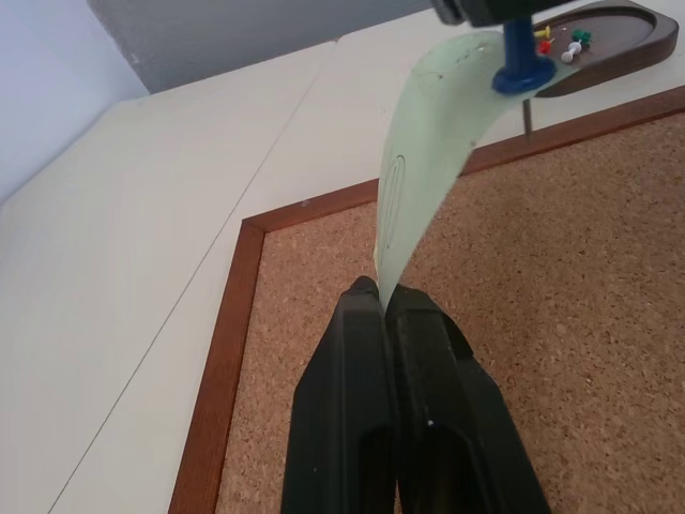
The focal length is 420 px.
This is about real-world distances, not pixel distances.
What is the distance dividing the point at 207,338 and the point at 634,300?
0.19 meters

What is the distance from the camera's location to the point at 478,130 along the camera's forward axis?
0.261 feet

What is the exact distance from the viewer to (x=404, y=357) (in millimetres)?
67

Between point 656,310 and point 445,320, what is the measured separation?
4.04 inches

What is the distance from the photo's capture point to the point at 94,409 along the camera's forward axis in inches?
8.30

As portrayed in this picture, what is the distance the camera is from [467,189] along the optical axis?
8.22 inches

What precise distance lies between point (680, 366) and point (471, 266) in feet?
0.25

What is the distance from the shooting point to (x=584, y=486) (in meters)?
0.11

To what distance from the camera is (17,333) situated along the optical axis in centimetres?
28.6

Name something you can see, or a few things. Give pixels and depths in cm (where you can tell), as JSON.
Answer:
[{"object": "blue pushpin", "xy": [521, 65], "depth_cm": 7.0}, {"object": "green note", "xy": [432, 150]}, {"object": "tray", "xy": [599, 38], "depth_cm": 27.0}]

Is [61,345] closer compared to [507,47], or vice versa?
[507,47]

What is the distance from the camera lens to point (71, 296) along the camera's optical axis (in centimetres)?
29.7

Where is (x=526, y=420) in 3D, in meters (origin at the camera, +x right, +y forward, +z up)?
(0.055, 0.126, -0.049)

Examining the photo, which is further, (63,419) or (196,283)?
(196,283)

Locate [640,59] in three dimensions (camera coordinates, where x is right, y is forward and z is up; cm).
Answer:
(17.8, 24.7, 12.0)

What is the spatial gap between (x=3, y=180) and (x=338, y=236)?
0.54 m

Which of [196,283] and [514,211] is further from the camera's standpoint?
[196,283]

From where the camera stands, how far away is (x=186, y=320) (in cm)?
23.4
